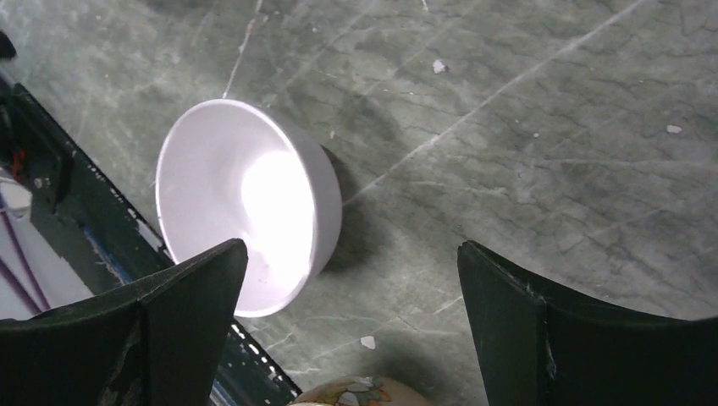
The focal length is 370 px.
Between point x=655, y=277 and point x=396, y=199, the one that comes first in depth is point x=655, y=277.
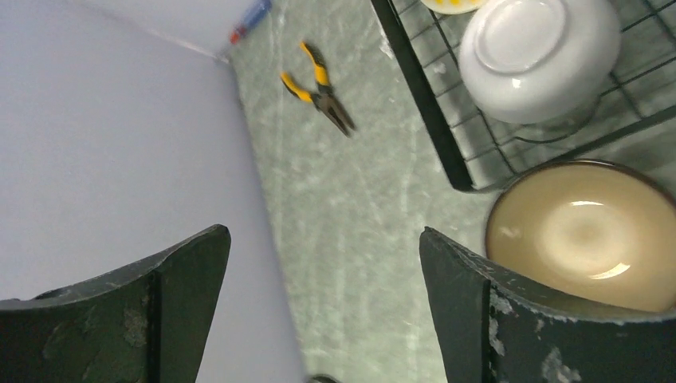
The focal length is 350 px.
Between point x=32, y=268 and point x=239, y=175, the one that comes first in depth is point x=32, y=268.
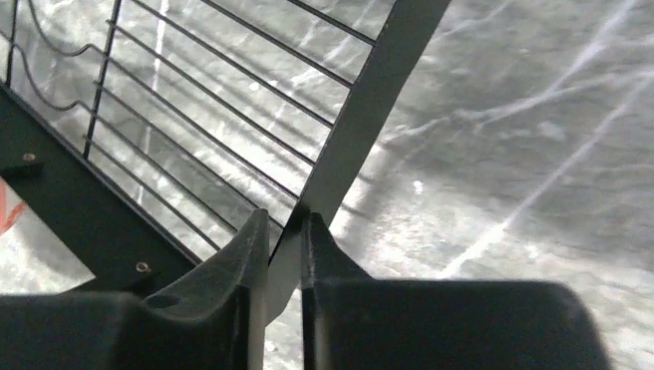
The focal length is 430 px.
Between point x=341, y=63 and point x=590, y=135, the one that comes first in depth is point x=590, y=135.
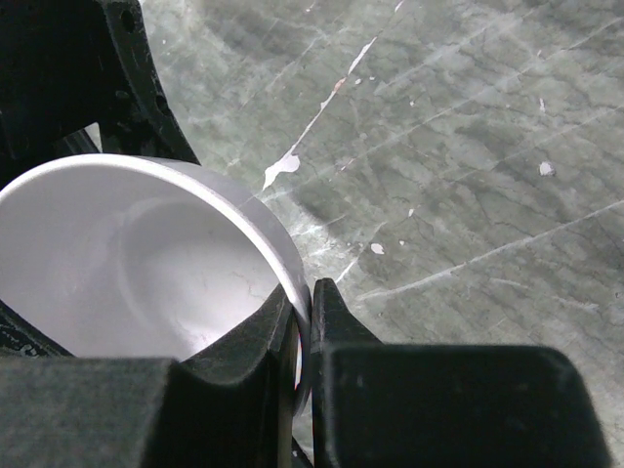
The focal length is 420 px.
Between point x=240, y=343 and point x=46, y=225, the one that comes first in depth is point x=240, y=343.
